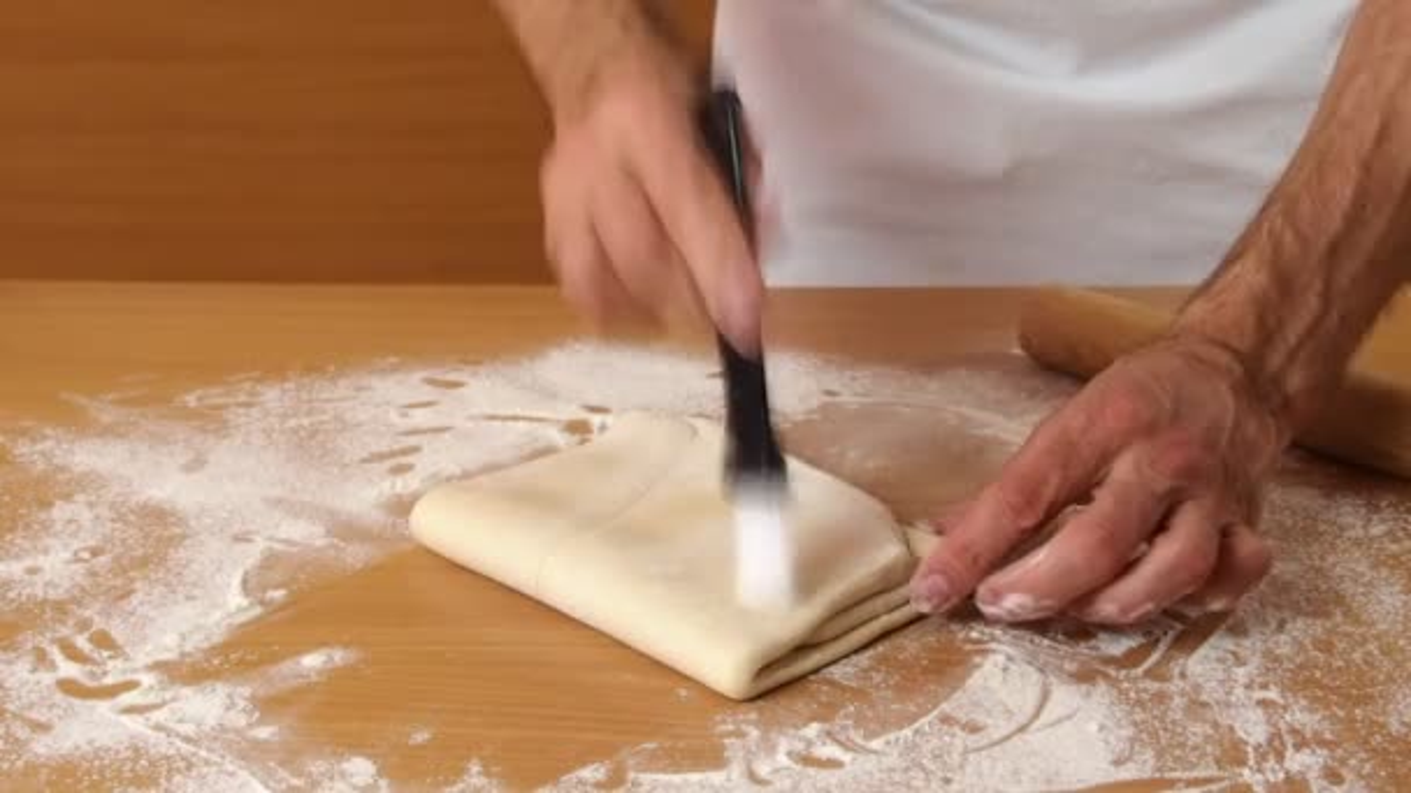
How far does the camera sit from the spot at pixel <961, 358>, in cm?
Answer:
It's 134.7 centimeters away.
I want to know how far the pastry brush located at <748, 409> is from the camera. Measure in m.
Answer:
Maybe 1.030 meters.
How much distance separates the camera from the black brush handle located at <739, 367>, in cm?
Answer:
Its depth is about 101.0 centimeters.
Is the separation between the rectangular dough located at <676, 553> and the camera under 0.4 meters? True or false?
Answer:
False
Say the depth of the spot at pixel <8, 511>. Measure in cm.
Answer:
Approximately 114.5 centimeters.
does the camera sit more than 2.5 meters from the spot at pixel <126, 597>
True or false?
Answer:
False
